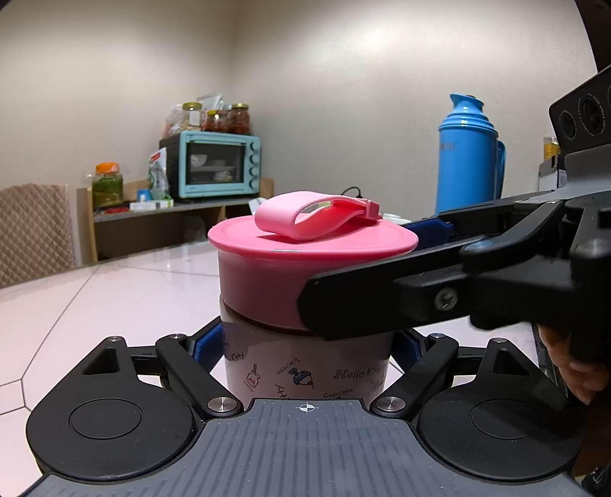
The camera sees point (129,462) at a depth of 3.7 cm.
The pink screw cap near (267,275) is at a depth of 8.3 cm.
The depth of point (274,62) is 119.5 cm.
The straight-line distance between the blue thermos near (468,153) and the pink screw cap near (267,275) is 47.8 cm.
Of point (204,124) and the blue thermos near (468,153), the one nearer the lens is the blue thermos near (468,153).
